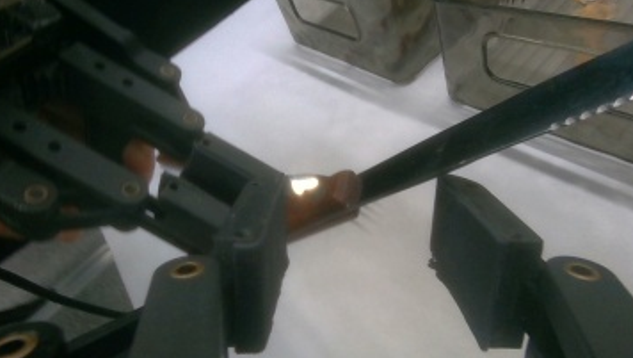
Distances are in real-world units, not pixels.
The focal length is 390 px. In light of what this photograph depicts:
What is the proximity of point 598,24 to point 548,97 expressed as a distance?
0.117 meters

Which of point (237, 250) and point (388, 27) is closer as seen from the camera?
point (237, 250)

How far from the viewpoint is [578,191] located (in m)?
0.191

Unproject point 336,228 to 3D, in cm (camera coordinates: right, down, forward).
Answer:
(1.2, 3.0, 23.1)

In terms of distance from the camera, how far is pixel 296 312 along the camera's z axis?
207mm

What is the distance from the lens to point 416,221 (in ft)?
0.703

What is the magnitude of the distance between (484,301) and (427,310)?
123mm

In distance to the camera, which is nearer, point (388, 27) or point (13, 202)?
point (13, 202)

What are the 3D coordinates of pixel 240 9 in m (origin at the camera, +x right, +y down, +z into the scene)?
(-0.093, -0.210, 0.479)

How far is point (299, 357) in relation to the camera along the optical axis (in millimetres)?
192

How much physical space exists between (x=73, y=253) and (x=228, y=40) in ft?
4.238

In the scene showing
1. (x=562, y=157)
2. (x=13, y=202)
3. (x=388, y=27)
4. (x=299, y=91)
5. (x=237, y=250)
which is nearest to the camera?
(x=237, y=250)

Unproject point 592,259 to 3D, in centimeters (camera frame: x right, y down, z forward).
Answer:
(12.4, 3.6, 17.0)

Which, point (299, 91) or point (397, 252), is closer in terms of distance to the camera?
point (397, 252)

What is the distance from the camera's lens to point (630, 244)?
168 millimetres

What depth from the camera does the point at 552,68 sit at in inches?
7.18

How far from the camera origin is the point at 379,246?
213mm

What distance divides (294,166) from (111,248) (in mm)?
154

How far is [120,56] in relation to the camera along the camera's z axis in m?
0.137

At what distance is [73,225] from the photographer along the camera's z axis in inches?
4.17

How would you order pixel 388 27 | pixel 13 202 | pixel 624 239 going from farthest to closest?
pixel 388 27
pixel 624 239
pixel 13 202

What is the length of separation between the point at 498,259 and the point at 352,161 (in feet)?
0.646

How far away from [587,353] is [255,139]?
283 mm
